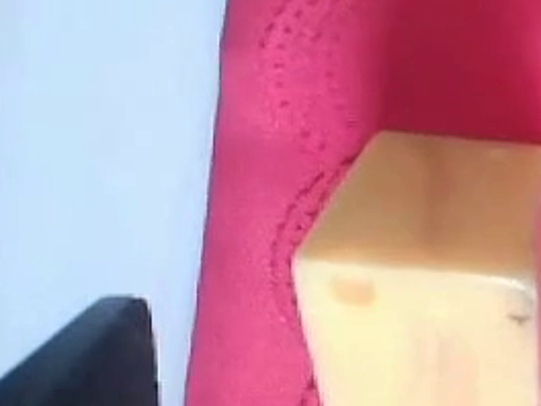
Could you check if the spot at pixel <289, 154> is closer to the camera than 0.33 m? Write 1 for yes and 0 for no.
1
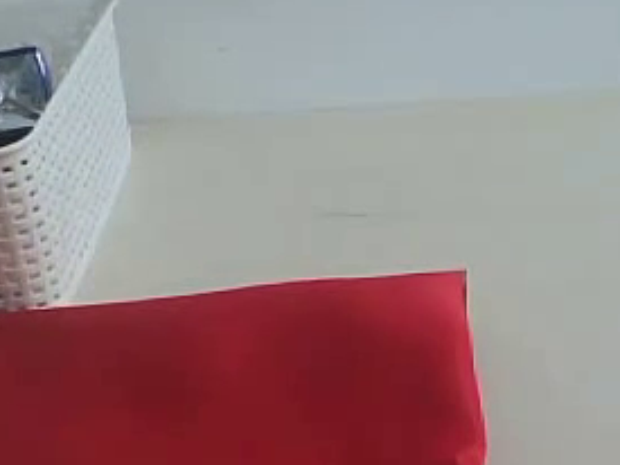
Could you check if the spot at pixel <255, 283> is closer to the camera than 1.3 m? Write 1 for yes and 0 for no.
1
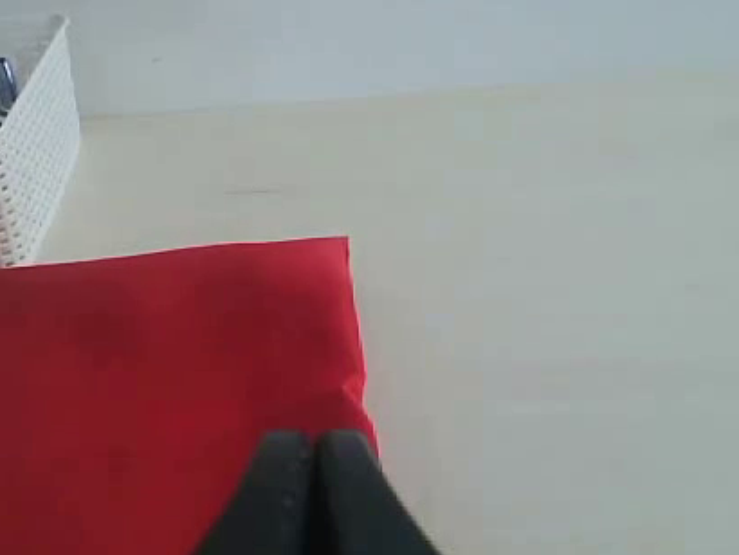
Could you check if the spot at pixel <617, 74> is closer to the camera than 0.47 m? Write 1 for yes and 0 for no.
0
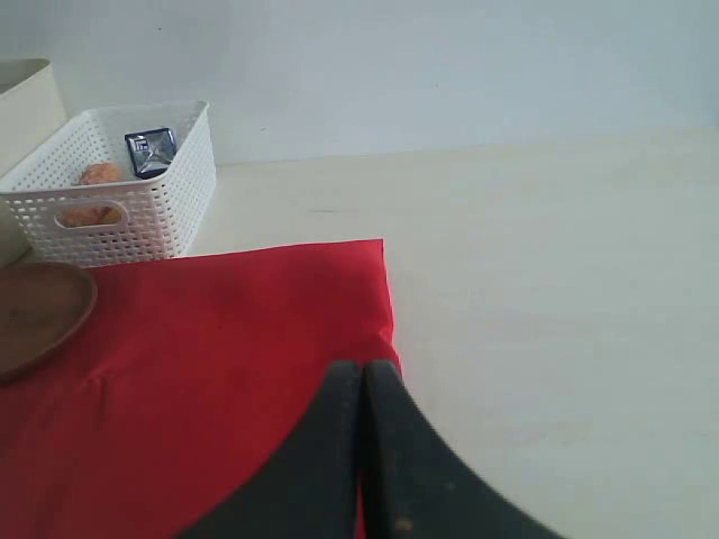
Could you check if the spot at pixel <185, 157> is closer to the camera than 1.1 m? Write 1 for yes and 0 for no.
1
